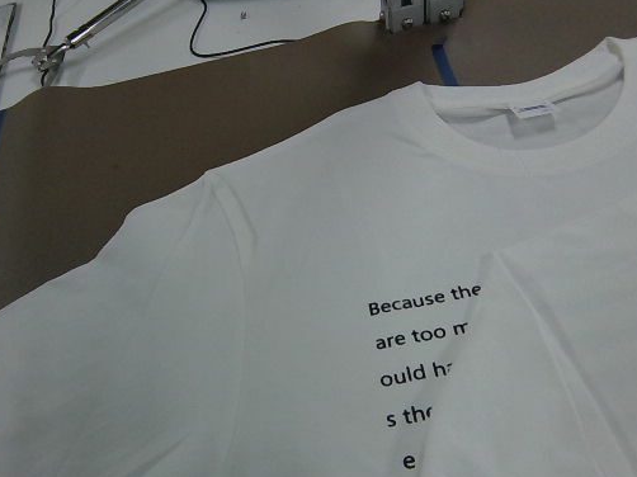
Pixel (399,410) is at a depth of 311 mm.
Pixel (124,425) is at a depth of 332 mm.
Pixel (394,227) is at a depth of 389 mm.
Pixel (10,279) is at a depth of 416 mm.
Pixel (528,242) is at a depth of 365 mm.
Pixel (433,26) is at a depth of 517 mm.
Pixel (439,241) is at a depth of 376 mm.
